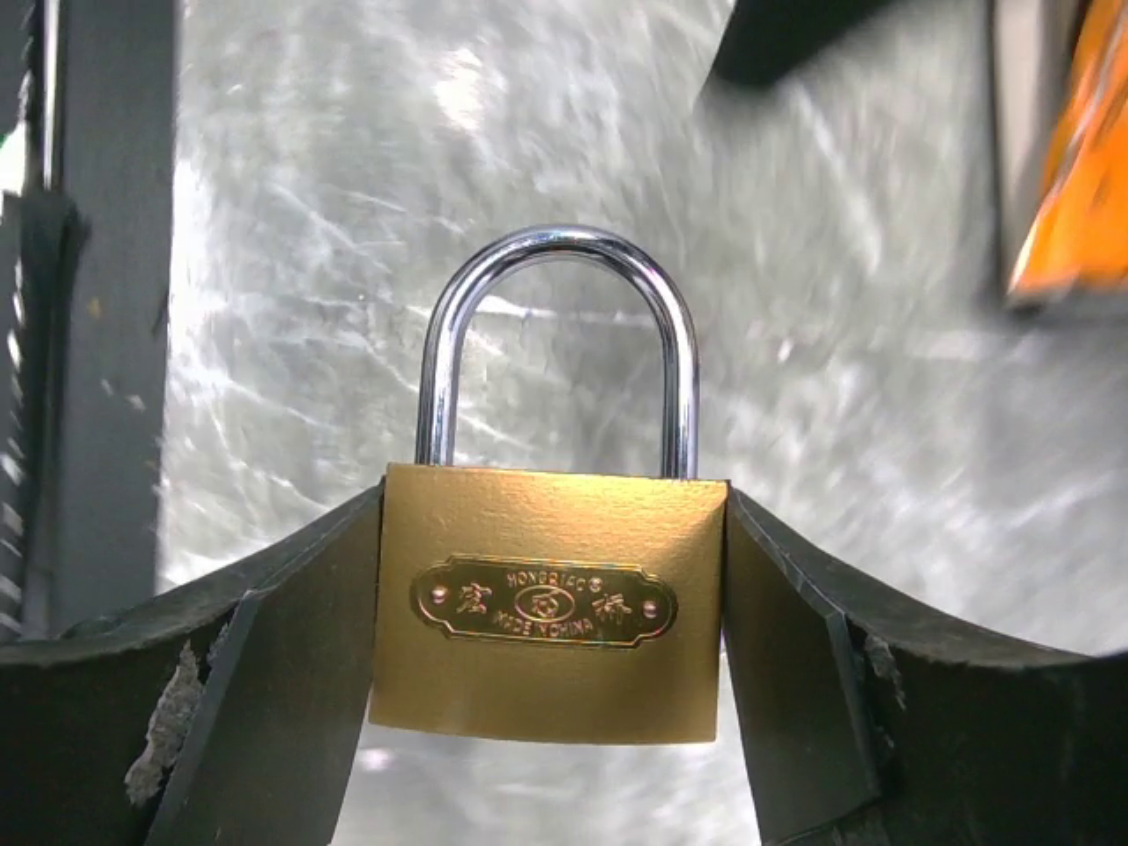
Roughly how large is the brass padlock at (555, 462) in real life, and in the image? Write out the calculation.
True span ≈ 9.7 cm
Opposite edges: (542, 741), (566, 227)
Span in the image = √((566 - 542)² + (741 - 227)²) = 515 px
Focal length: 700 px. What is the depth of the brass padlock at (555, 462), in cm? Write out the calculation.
Distance = focal length × true span / span in the image = 700 × 9.7 / 515 = 13.2 cm
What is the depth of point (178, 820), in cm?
7.2
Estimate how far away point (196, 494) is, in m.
0.239
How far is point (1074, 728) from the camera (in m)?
0.044
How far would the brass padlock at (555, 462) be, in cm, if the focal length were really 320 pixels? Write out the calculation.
Distance = focal length × true span / span in the image = 320 × 9.7 / 515 = 6.0 cm
